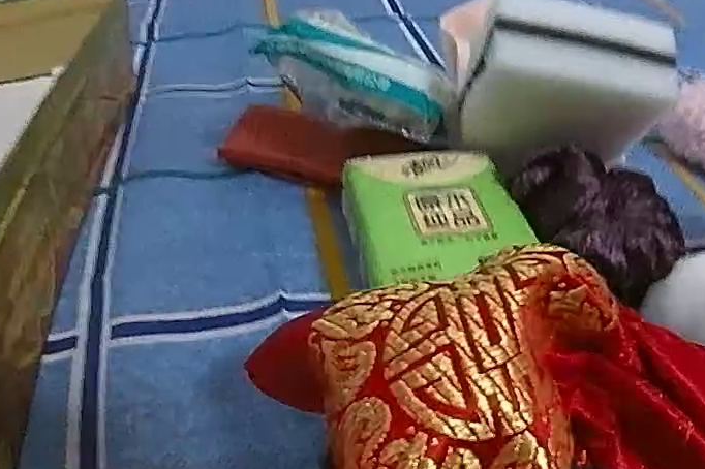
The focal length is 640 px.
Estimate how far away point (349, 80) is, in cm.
18.1
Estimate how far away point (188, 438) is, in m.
0.135
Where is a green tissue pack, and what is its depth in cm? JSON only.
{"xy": [428, 217], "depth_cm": 16.2}
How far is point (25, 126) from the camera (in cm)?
14.2
